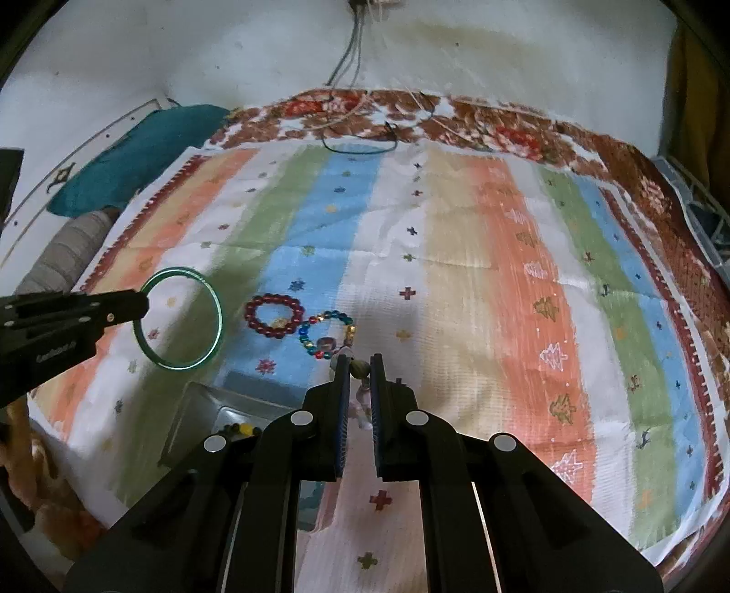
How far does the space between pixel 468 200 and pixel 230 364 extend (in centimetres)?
45.5

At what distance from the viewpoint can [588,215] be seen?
17.61 inches

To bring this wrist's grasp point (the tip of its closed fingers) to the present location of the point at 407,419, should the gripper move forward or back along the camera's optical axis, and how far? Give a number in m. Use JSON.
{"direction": "back", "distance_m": 0.052}

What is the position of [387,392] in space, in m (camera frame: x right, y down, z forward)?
(0.008, 0.032, 0.092)

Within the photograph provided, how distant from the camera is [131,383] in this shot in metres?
0.254

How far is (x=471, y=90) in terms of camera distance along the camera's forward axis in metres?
0.681

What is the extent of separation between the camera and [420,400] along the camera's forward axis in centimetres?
25.3

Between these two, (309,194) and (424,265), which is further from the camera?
(309,194)

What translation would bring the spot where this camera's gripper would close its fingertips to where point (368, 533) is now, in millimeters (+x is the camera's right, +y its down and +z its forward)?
(2, 158, 43)

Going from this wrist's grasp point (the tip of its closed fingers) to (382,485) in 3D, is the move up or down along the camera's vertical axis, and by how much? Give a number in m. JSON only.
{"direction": "down", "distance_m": 0.125}

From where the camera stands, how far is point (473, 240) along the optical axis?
391mm

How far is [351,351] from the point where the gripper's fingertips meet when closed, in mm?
160

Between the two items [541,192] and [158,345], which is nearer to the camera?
[158,345]

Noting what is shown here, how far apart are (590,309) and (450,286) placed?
222 millimetres

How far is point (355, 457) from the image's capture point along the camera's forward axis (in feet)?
0.731

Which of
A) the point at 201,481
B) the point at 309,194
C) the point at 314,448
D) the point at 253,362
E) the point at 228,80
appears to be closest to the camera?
the point at 201,481

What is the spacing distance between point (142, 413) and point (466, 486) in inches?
13.77

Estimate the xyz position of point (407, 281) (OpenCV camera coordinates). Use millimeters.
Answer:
(53, -21, 345)

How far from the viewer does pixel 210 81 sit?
736mm

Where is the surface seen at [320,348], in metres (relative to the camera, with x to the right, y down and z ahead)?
(-0.048, 0.054, 0.297)

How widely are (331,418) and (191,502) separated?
49 mm

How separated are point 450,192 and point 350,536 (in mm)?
525

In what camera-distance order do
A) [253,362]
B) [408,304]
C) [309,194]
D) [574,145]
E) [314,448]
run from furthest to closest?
[574,145] > [309,194] > [408,304] > [253,362] > [314,448]

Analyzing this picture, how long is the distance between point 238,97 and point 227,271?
902 mm

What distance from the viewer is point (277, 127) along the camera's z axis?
0.717m

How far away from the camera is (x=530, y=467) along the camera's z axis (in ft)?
0.172

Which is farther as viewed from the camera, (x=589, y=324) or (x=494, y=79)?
(x=494, y=79)
